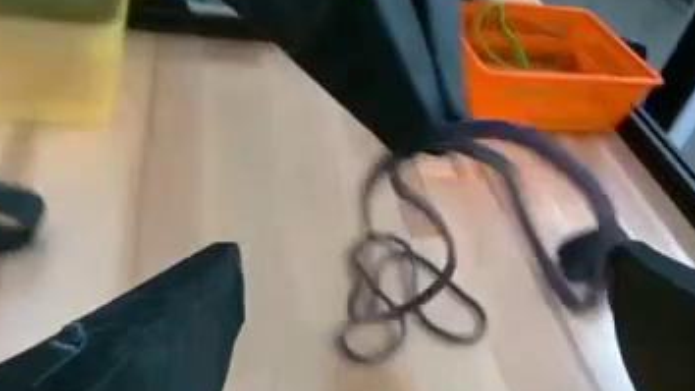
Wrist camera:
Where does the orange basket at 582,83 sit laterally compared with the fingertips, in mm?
131 mm to the right to line up with the orange basket at 582,83.

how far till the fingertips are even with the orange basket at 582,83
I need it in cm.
The orange basket at 582,83 is 33.8 cm ahead.

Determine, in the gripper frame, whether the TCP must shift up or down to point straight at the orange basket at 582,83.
For pointing at the orange basket at 582,83, the required vertical shift in gripper coordinates is down.

